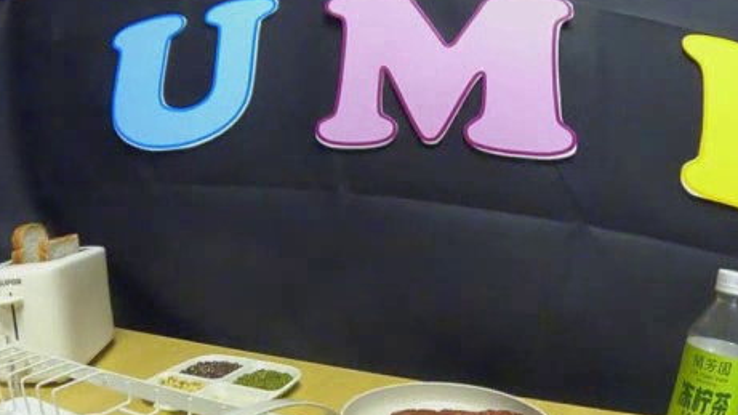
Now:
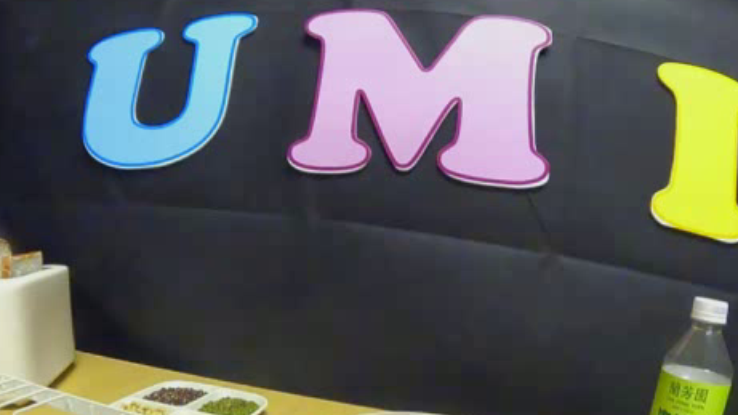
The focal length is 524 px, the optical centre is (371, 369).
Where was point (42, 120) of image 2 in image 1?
[70, 108]
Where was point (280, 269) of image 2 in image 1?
[313, 245]
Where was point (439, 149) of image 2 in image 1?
[465, 123]
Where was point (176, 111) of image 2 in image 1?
[203, 93]
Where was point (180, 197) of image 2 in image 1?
[211, 177]
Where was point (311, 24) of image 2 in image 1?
[331, 4]
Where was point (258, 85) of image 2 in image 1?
[282, 65]
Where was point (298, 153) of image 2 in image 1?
[325, 129]
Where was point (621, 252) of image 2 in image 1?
[653, 223]
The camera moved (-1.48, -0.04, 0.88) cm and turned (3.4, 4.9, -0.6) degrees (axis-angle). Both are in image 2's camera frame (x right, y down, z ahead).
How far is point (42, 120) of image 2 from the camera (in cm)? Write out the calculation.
Same point in image 1: (70, 108)
Lens distortion: too large to triangulate
Estimated depth: about 68.3 cm
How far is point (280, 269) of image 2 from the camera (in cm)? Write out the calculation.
Same point in image 1: (313, 245)
Lens distortion: too large to triangulate
Estimated depth: about 68.3 cm
